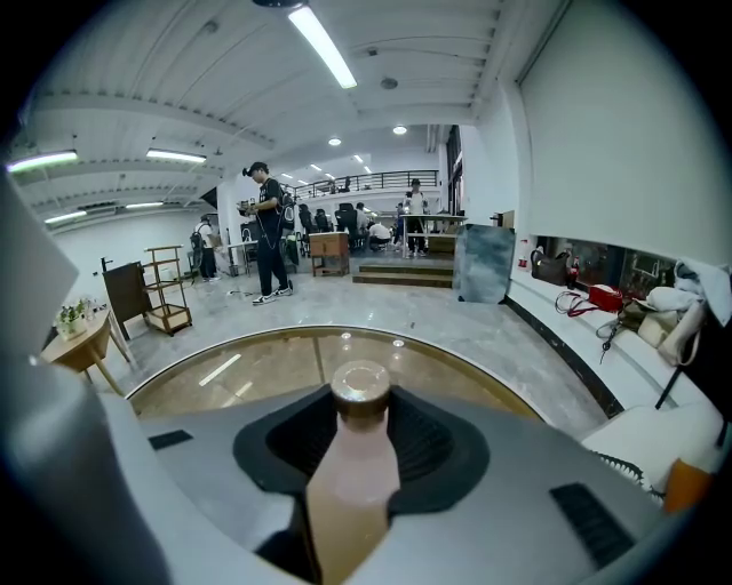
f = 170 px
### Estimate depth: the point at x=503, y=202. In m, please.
1.52 meters

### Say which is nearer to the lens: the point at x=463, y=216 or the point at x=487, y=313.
the point at x=487, y=313

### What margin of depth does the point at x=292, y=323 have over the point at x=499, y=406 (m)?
1.16 meters

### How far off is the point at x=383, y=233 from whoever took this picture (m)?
4.11 meters

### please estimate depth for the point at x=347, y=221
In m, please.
3.42 meters

